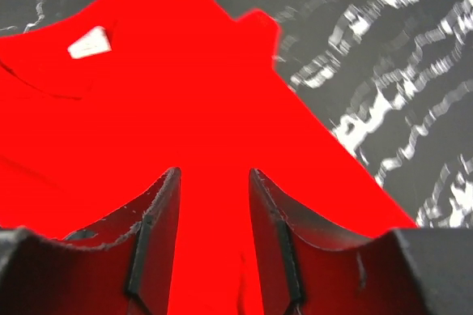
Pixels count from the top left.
find the forward offset of the red cloth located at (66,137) from the fingertips along the tool axis
1) 90 mm
2) 39 mm
3) 26 mm
4) 60 mm
Answer:
4)
To grab the red cloth, do I steer left or right?
1) right
2) left
Answer:
2)
